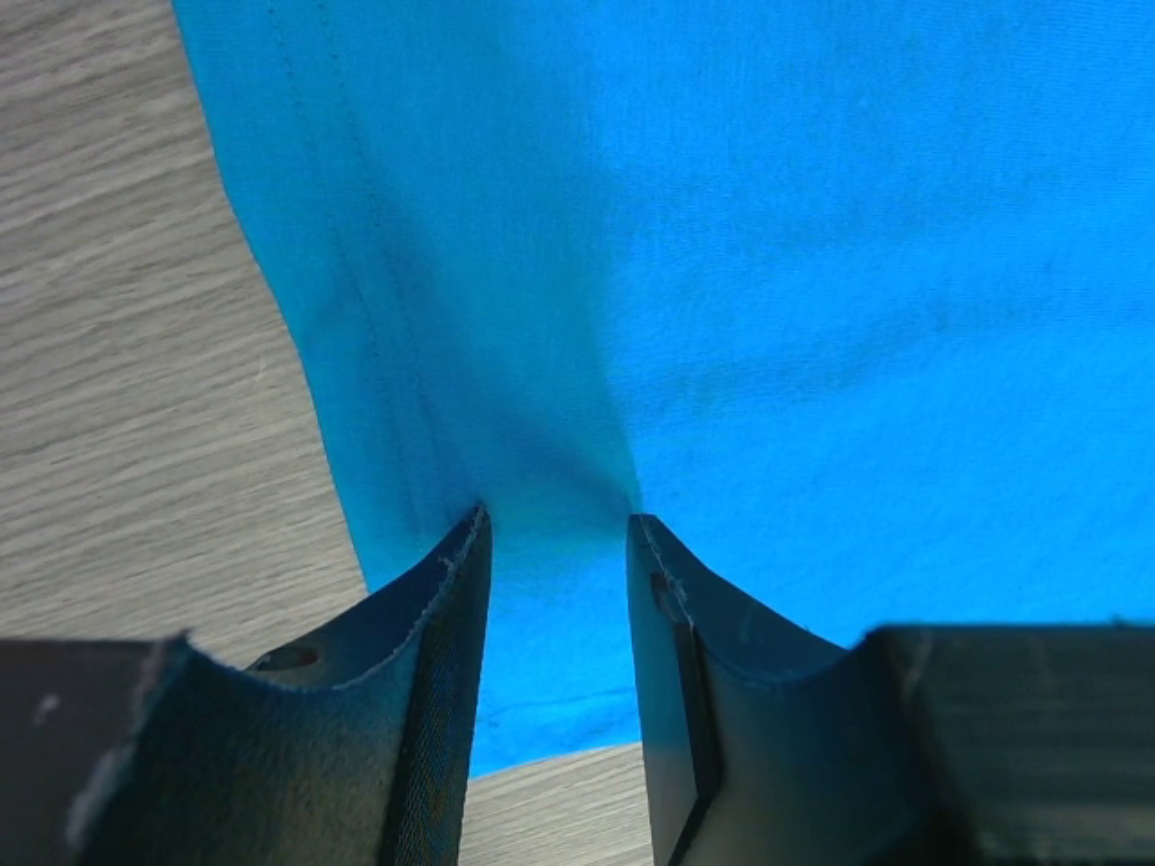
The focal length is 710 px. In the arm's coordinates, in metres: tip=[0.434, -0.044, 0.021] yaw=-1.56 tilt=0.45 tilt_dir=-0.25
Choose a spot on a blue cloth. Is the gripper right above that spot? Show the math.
Blue cloth: pixel (784, 278)
Where the gripper would land: (559, 508)
Error right in the image: about 0.043 m
Error up in the image: about 0.051 m
Image right, in the arm's axes = (cos(yaw), sin(yaw)) = (cos(-1.56), sin(-1.56)) = (0.011, -1.000)
Image up, in the arm's axes = (-sin(yaw), cos(yaw)) = (1.000, 0.011)
Move = error right * image right + error up * image up = 0.043 * (0.011, -1.000) + 0.051 * (1.000, 0.011) = (0.051, -0.042) m
Target = tip + move = (0.434, -0.044) + (0.051, -0.042) = (0.485, -0.086) m
Length of the move = sqrt(0.051^2 + (-0.042)^2) = 0.066 m
Lined up (within 0.02 m)? 0.066 >= 0.02, so no
